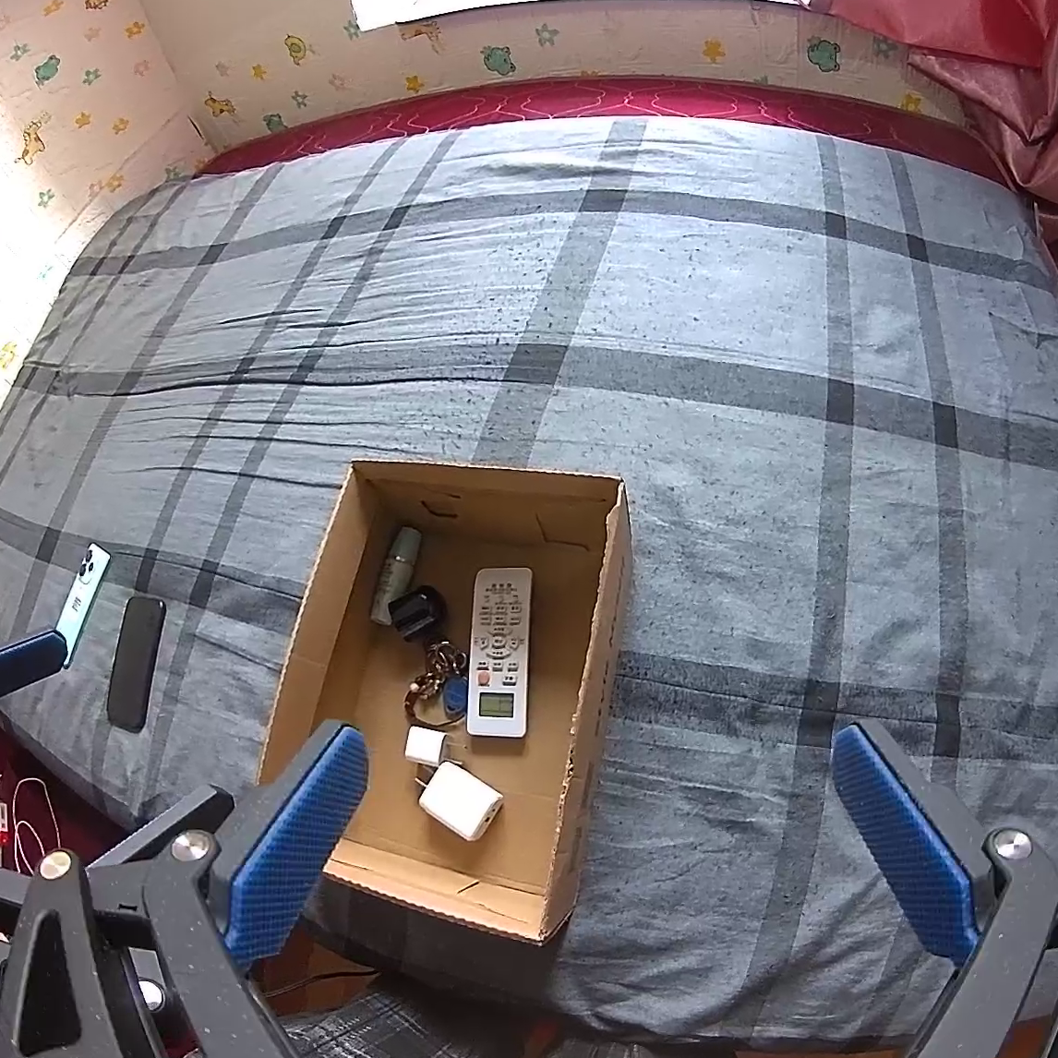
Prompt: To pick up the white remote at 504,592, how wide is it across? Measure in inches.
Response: 1.8 inches

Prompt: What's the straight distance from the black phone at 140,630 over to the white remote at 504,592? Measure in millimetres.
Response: 456 millimetres

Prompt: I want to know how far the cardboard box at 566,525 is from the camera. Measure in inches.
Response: 17.6 inches

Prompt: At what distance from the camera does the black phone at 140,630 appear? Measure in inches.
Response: 19.2 inches

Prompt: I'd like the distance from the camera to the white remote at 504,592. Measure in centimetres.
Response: 44.8 centimetres

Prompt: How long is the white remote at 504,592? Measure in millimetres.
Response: 133 millimetres

